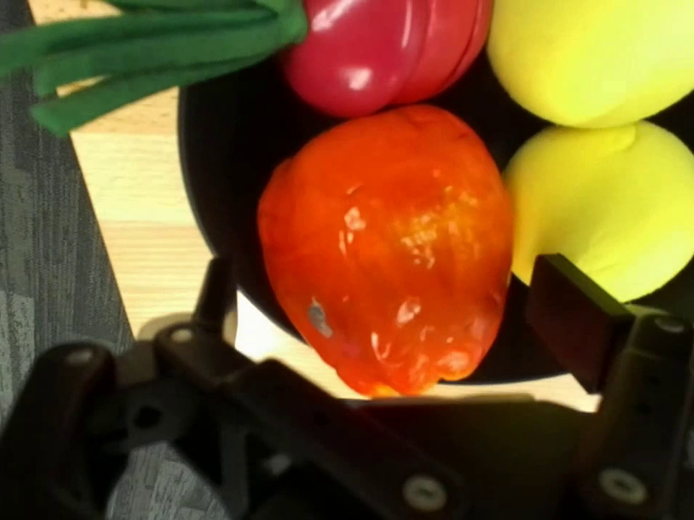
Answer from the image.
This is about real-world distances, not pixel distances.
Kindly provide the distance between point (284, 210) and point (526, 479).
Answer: Just about 9.0 cm.
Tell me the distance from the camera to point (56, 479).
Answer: 7.1 cm.
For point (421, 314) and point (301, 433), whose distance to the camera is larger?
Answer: Point (421, 314) is the more distant one.
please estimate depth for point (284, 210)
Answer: Somewhere near 14.4 cm.
